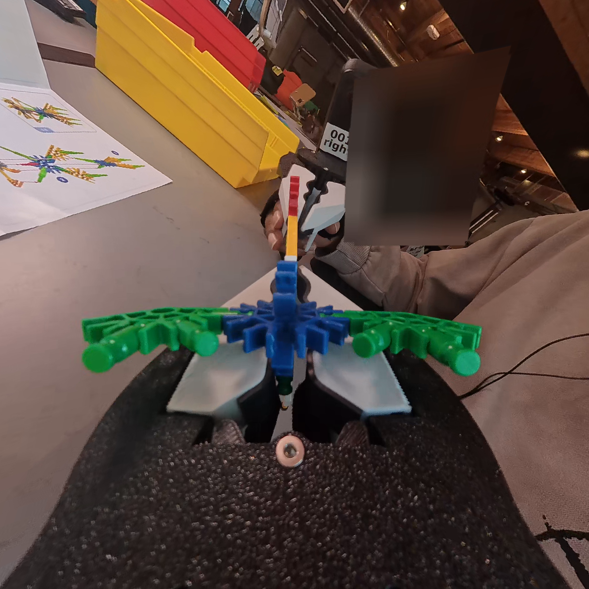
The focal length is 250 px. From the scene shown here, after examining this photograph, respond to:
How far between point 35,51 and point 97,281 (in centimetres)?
27.4

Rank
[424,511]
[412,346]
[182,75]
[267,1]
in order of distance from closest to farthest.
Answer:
1. [424,511]
2. [412,346]
3. [182,75]
4. [267,1]

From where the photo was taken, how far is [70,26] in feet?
1.353

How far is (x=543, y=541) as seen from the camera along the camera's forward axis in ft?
0.590

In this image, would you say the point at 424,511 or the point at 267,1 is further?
the point at 267,1

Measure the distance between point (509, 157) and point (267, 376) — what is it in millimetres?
7121

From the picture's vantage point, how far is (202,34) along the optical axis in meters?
0.495

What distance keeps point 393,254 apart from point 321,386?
1.150ft

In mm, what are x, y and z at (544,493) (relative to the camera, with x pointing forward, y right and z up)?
(192, 194, -155)

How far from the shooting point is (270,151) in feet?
1.768

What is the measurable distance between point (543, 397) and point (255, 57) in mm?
718

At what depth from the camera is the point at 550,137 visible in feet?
10.977

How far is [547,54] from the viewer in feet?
9.083

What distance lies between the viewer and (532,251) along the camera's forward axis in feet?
1.004

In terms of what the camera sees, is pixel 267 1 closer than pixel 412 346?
No

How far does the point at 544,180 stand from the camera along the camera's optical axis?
15.807ft

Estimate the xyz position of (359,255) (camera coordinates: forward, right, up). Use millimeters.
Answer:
(368, 97, 58)

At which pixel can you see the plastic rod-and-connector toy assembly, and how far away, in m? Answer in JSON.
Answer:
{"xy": [282, 325], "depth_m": 0.083}
